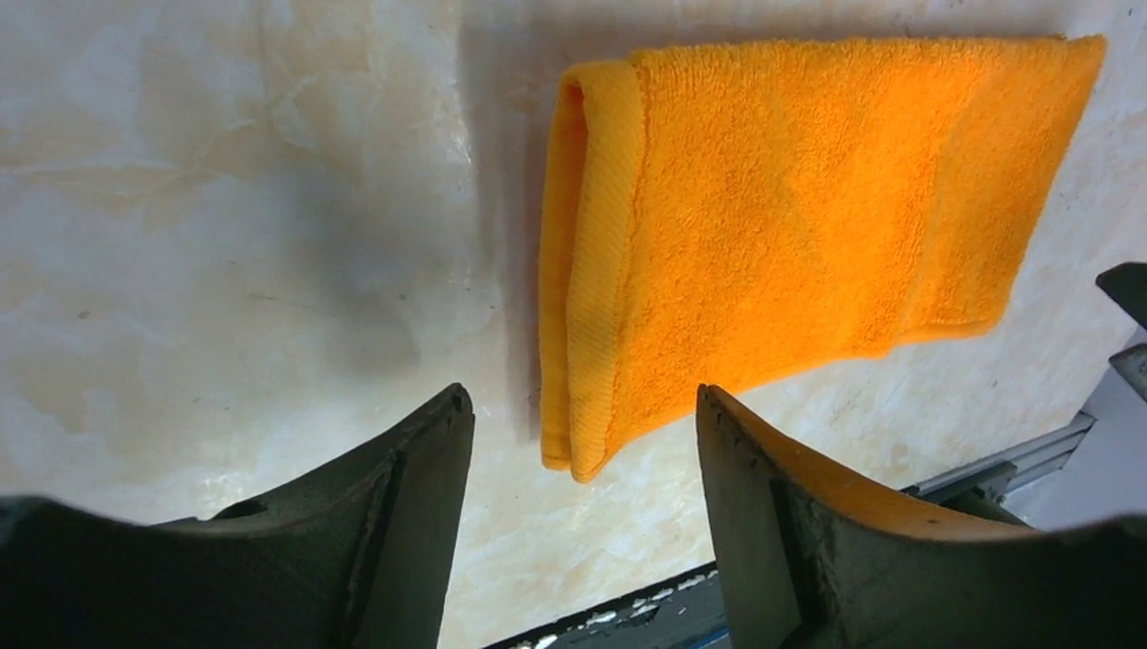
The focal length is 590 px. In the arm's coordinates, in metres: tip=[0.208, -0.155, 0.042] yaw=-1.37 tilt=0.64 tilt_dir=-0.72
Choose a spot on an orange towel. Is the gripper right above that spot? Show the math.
Orange towel: pixel (798, 185)
Spot straight below the gripper: (552, 368)
Offset right in the image ≈ 0.079 m
Offset up in the image ≈ 0.042 m
Image right, in the arm's axes = (cos(yaw), sin(yaw)) = (cos(-1.37), sin(-1.37)) = (0.199, -0.980)
Image up, in the arm's axes = (-sin(yaw), cos(yaw)) = (0.980, 0.199)
Move = offset right × image right + offset up × image up = 0.079 × (0.199, -0.980) + 0.042 × (0.980, 0.199) = (0.057, -0.069) m
Target = tip + move = (0.208, -0.155) + (0.057, -0.069) = (0.265, -0.224) m
Length of the move = √(0.057² + (-0.069)²) = 0.089 m
Lined up (within 0.02 m)? 0.089 ≥ 0.02, so no
